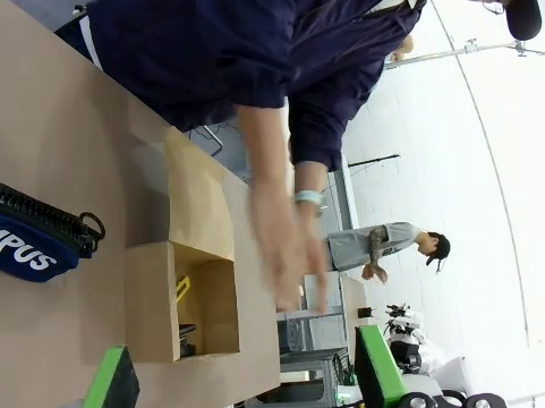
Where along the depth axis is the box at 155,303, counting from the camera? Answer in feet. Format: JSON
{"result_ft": 1.9}
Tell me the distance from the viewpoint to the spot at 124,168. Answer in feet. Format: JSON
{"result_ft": 2.1}
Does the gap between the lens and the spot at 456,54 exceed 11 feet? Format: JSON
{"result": true}
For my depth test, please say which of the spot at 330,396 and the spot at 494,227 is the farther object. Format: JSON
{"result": "spot at 494,227"}
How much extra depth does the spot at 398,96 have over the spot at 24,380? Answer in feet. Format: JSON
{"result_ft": 13.7}
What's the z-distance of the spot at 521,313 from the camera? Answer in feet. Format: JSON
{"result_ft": 11.1}
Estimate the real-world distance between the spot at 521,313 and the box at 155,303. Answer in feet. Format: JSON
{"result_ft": 12.9}
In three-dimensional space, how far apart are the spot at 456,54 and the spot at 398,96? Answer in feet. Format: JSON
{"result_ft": 3.0}
